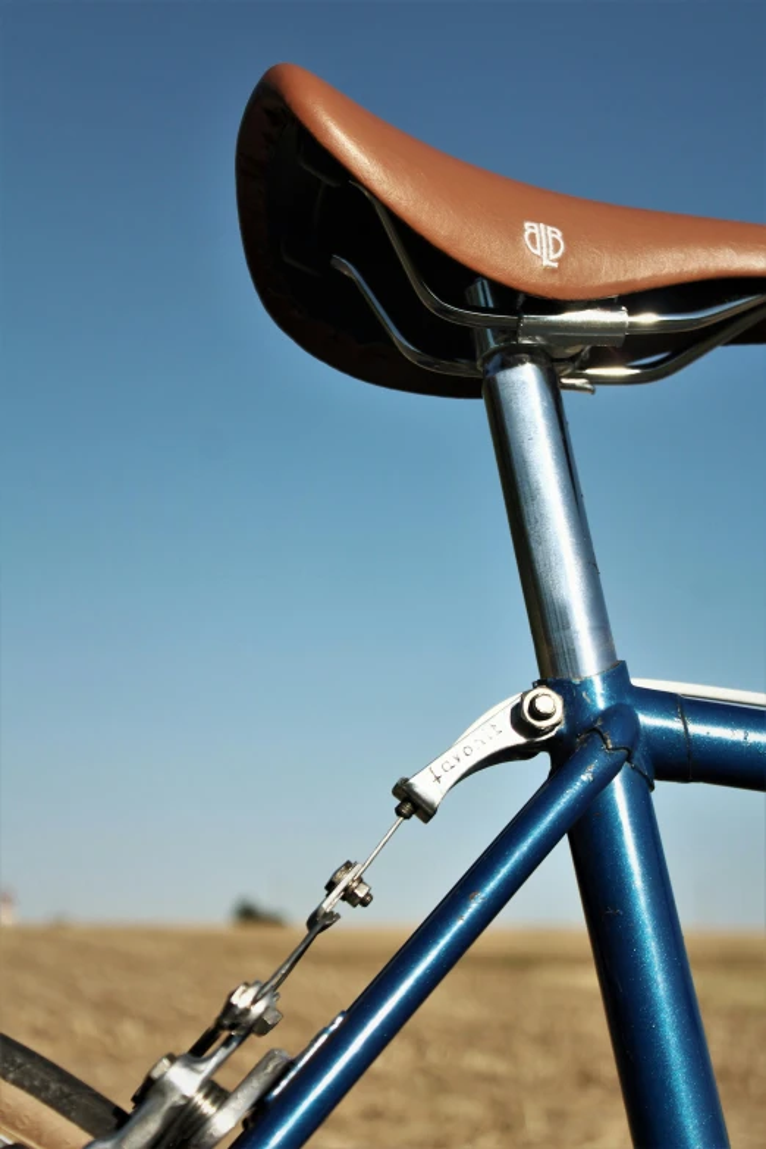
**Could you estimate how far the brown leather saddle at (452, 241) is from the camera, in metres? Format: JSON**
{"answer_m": 0.574}

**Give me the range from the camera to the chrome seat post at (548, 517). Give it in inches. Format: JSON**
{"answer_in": 23.2}

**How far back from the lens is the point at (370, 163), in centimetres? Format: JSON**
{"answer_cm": 56.7}

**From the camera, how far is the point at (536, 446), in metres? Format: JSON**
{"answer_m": 0.596}

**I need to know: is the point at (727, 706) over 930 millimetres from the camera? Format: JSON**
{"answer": false}

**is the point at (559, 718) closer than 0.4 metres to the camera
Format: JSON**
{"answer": false}

